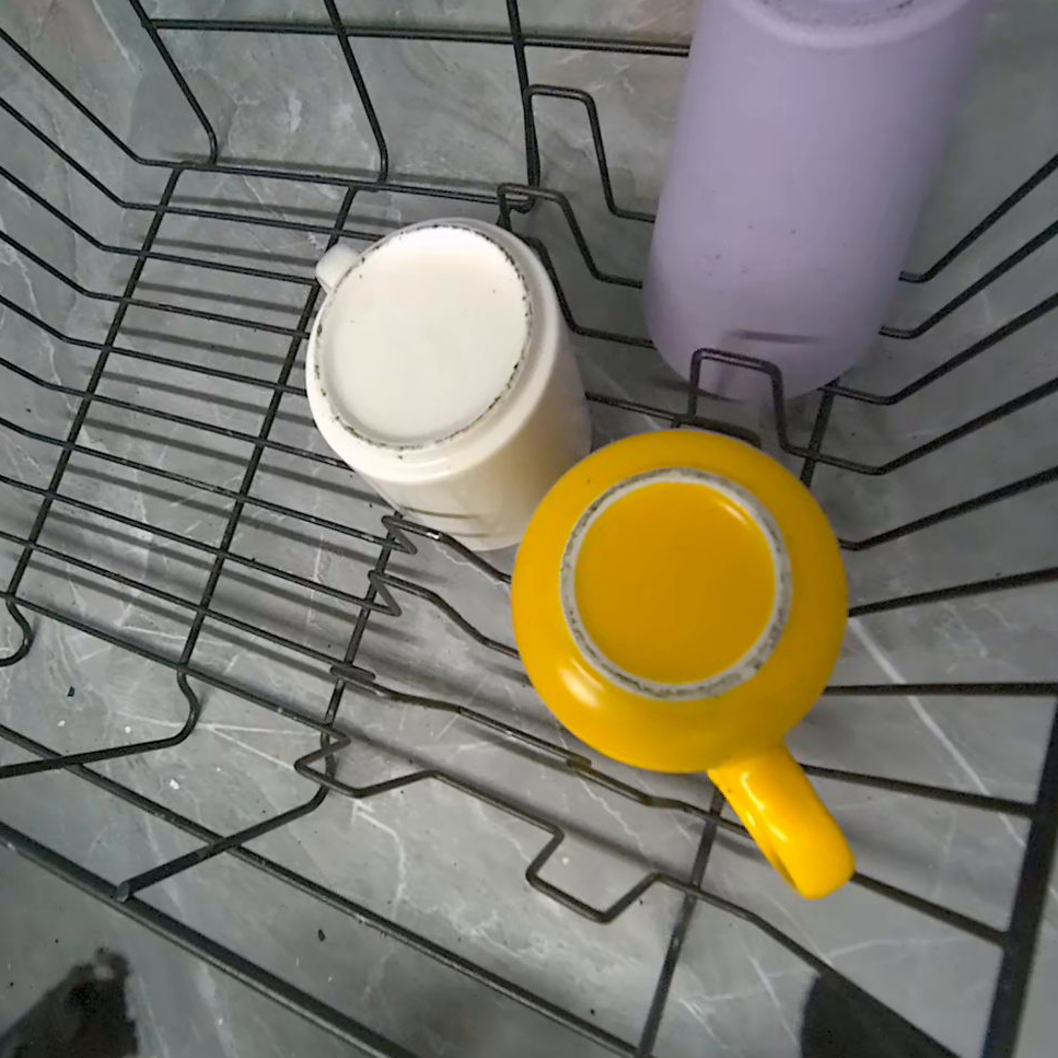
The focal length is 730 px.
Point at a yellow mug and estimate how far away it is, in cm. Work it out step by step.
Location: (678, 607)
Endpoints: (526, 668), (836, 662)
Apparent span = sqrt((836 - 526)**2 + (668 - 662)**2) = 310 px
True span ~ 6.9 cm
Depth = focal length * true span / apparent span = 730 * 6.9 / 310 = 16.2 cm
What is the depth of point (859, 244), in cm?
20.4
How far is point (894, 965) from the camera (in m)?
0.248
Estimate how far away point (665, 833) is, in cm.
27.6
